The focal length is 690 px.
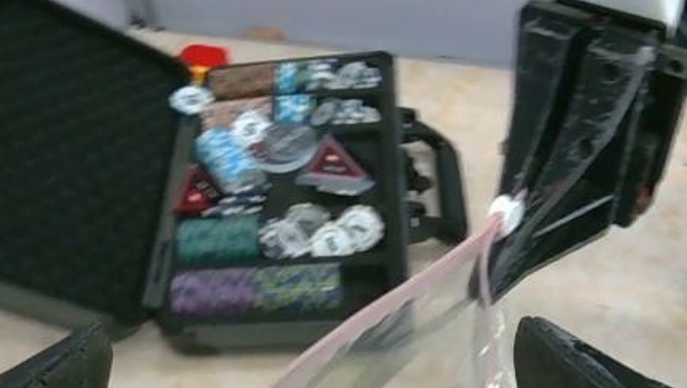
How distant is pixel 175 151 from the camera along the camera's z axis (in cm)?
67.4

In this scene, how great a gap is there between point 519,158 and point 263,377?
33.6cm

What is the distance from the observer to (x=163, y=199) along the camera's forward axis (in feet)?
2.08

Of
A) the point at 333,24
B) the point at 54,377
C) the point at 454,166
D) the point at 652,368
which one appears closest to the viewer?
the point at 54,377

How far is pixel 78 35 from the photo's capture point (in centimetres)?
70.2

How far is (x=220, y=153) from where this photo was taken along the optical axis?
0.64 meters

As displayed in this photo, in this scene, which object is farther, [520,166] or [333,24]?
[333,24]

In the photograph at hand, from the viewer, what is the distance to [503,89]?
761 mm

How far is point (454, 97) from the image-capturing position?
0.76 metres

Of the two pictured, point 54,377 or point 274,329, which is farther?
point 274,329

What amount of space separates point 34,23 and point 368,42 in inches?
16.13

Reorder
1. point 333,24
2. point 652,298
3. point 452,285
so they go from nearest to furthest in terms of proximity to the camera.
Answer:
point 452,285, point 652,298, point 333,24

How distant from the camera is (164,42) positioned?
89.5 cm

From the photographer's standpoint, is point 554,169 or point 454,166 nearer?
point 554,169

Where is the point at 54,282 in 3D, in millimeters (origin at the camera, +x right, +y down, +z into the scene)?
(-232, 71, 538)

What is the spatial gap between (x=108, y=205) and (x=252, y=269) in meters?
0.16

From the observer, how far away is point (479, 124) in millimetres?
730

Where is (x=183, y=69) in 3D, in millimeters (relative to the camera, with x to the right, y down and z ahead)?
(-173, -133, 745)

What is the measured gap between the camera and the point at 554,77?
0.30m

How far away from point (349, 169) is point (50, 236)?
0.27 meters

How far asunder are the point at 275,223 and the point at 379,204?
95mm

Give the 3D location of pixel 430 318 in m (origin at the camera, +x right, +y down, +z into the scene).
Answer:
(0.037, 0.054, 0.294)

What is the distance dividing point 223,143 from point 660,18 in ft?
1.43
